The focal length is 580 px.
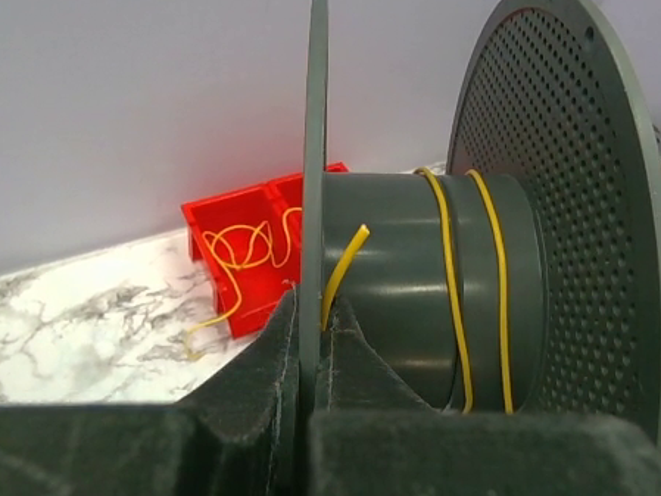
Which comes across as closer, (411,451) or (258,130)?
(411,451)

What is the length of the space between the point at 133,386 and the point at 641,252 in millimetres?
652

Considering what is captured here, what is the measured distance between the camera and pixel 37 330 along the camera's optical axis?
2.287ft

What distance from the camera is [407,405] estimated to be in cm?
7.9

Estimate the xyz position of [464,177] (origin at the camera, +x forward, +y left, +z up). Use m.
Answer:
(0.169, -0.040, 0.021)

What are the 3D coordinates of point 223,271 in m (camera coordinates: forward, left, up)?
(0.743, 0.137, -0.030)

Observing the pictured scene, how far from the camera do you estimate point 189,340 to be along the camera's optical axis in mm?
720

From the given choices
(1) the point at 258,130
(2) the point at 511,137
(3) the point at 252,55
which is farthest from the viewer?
(1) the point at 258,130

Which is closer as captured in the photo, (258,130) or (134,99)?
(134,99)

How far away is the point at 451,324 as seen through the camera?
0.512ft

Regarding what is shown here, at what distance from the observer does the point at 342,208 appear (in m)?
0.160

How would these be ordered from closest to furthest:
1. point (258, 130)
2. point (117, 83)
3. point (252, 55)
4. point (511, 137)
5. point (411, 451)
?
point (411, 451)
point (511, 137)
point (117, 83)
point (252, 55)
point (258, 130)

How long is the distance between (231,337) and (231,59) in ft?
1.103

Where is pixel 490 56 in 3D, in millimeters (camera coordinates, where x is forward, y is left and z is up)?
(194, -55, 65)

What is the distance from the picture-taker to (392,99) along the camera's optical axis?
81.4cm

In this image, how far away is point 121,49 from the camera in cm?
57.2

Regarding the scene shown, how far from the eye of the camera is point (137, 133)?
2.177 ft

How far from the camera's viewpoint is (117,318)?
72.3 cm

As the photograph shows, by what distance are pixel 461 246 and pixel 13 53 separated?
52.5 centimetres

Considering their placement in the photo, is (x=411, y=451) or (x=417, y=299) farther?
(x=417, y=299)

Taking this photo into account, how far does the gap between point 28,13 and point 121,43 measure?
0.086m

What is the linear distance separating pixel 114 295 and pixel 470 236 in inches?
26.16

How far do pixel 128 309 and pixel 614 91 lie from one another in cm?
69.5
